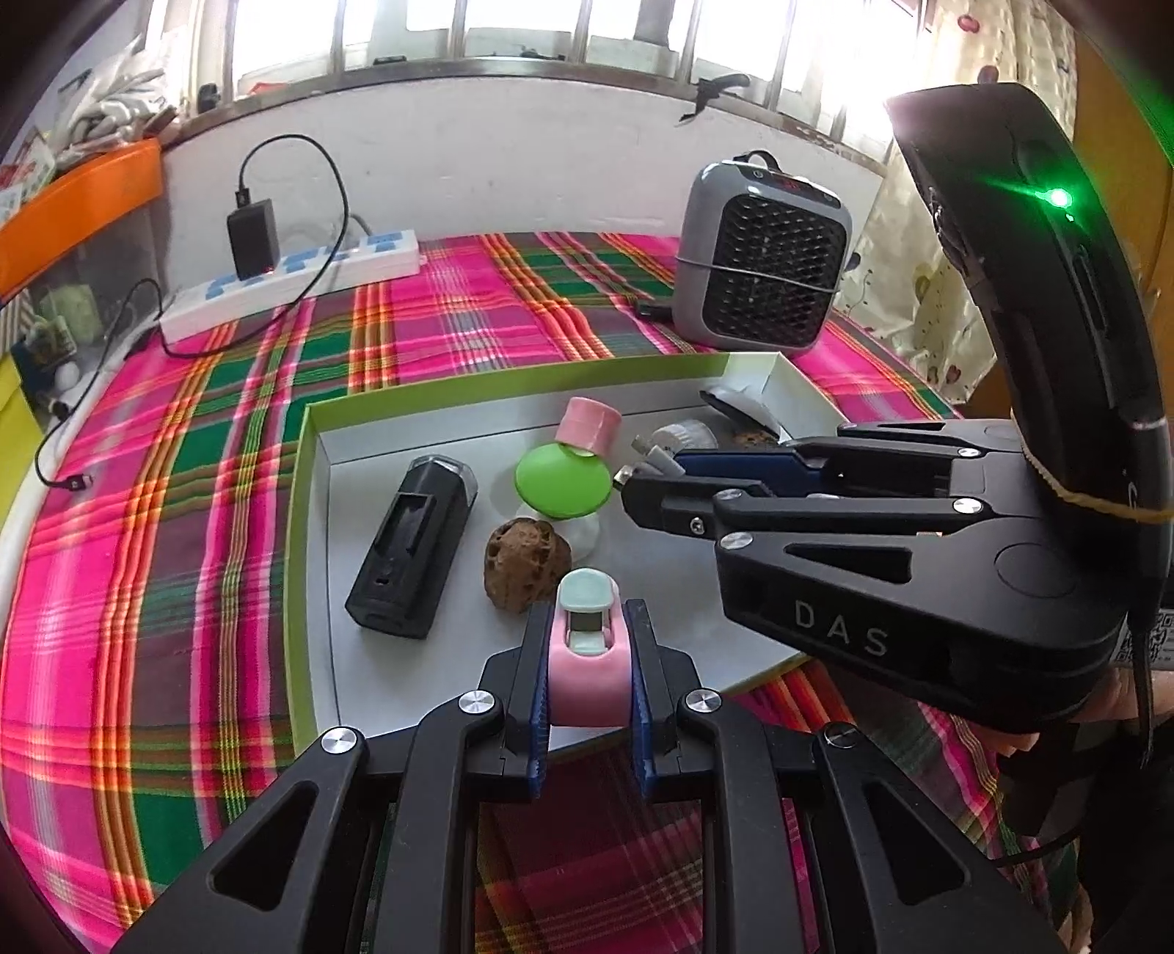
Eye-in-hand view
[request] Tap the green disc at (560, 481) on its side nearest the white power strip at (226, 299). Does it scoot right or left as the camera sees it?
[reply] right
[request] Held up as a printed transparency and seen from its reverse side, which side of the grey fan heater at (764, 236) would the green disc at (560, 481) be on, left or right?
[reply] right
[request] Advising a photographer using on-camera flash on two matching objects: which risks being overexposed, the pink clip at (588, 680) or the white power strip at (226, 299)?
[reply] the pink clip
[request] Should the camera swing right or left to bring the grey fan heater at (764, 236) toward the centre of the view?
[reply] right
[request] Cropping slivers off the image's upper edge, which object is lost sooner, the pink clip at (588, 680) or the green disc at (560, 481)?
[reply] the green disc
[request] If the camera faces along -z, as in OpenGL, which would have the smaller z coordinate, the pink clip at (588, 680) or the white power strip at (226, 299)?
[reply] the white power strip
